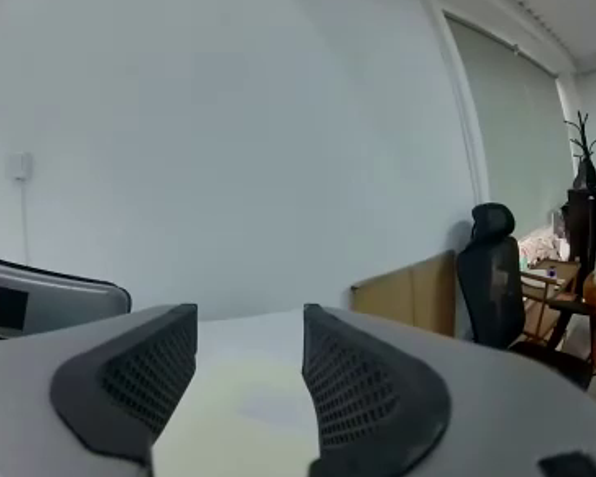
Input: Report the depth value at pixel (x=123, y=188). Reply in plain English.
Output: 583 mm, roughly.
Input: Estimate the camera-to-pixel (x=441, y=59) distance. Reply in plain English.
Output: It's 1051 mm away.
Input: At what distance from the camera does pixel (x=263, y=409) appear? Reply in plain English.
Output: Maybe 517 mm.
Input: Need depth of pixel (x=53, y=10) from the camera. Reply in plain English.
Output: Its depth is about 349 mm.
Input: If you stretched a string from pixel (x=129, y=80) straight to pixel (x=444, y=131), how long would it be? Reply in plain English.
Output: ~1342 mm
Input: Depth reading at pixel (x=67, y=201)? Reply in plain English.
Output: It's 523 mm away.
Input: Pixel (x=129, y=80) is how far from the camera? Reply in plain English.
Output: It's roughly 533 mm from the lens.
